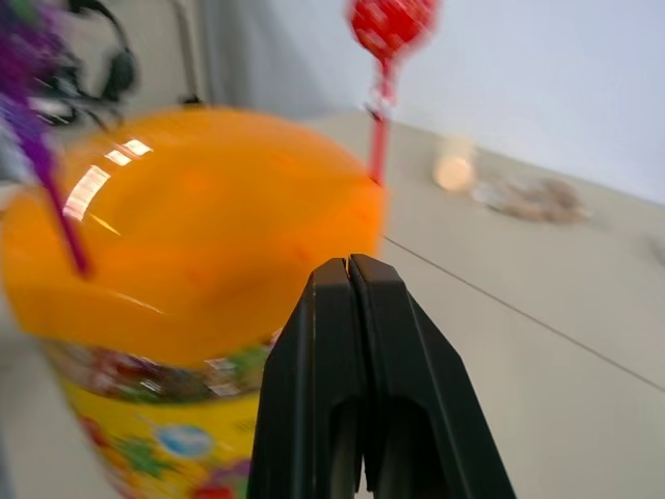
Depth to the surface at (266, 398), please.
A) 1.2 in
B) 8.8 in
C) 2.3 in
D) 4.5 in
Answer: C) 2.3 in
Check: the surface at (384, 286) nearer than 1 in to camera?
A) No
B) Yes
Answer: A) No
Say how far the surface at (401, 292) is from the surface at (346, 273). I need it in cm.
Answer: 1.4 cm
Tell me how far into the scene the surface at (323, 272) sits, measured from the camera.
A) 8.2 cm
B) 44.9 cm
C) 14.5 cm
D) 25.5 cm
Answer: A) 8.2 cm
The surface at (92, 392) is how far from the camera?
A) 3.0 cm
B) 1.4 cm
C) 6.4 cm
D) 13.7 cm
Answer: D) 13.7 cm
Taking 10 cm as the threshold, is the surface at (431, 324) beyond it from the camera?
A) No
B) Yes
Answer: A) No
